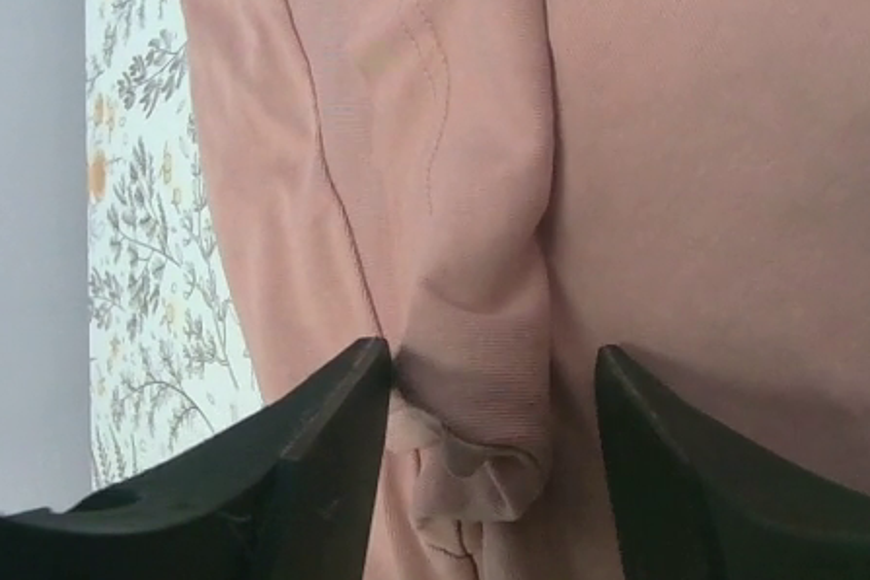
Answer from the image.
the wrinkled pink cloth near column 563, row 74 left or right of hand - Right.
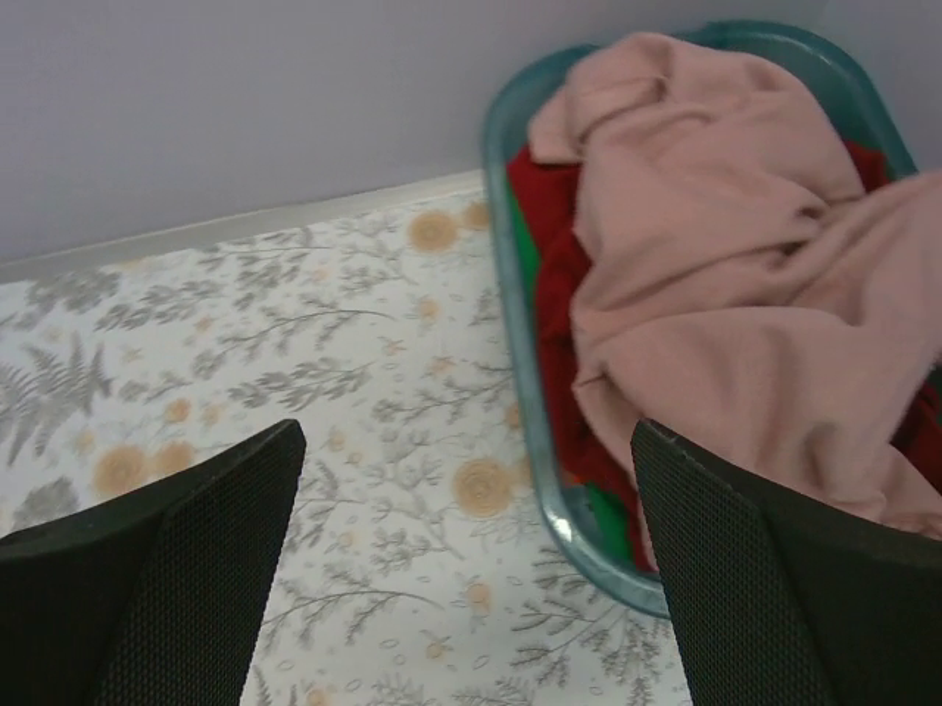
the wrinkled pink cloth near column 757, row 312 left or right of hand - Right.
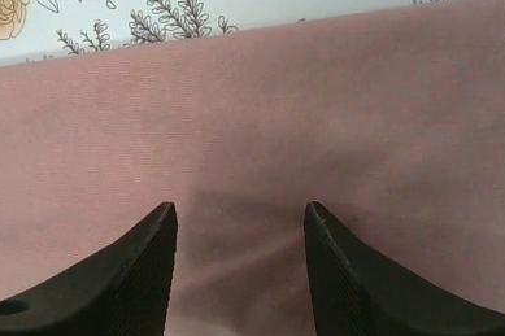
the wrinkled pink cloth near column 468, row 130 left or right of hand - Right.
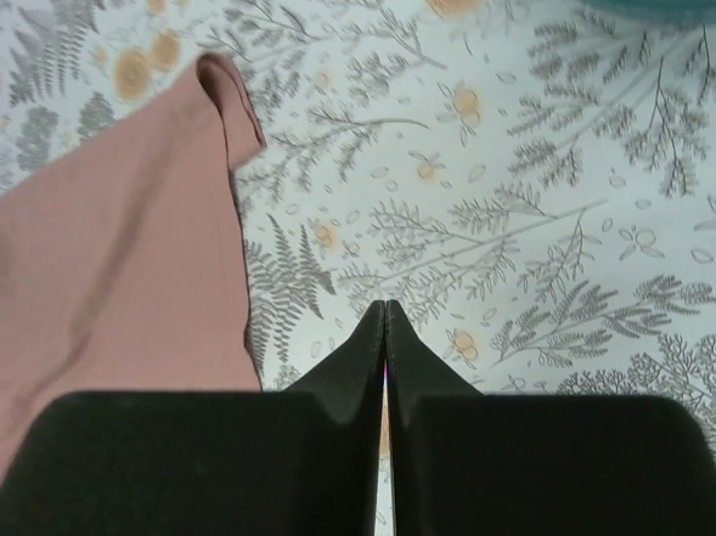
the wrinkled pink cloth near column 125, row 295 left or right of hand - Left.
